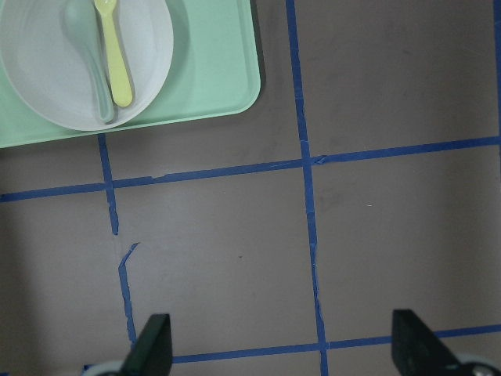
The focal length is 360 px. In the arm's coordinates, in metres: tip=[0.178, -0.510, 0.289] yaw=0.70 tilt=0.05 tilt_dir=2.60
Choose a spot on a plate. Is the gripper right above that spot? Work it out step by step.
Plate: pixel (48, 74)
Spot straight below the gripper: (268, 222)
Error right in the image ≈ -0.258 m
Error up in the image ≈ 0.186 m
Image right, in the arm's axes = (cos(yaw), sin(yaw)) = (cos(0.70), sin(0.70)) = (0.765, 0.644)
Image up, in the arm's axes = (-sin(yaw), cos(yaw)) = (-0.644, 0.765)
Move = error right * image right + error up * image up = -0.258 * (0.765, 0.644) + 0.186 * (-0.644, 0.765) = (-0.317, -0.024) m
Target = tip + move = (0.178, -0.510) + (-0.317, -0.024) = (-0.139, -0.534) m
Length of the move = sqrt((-0.317)^2 + (-0.024)^2) = 0.318 m
Lined up (within 0.02 m)? 0.318 >= 0.02, so no
